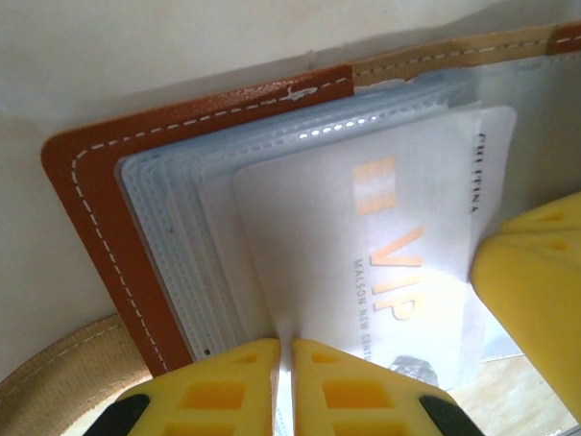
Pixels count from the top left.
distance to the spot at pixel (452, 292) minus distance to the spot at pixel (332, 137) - 28 millimeters
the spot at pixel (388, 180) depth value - 75 millimeters
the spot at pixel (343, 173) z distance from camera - 72 millimeters
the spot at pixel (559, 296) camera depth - 70 millimeters
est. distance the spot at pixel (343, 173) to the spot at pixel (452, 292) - 48 millimeters
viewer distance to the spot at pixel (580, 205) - 85 millimeters
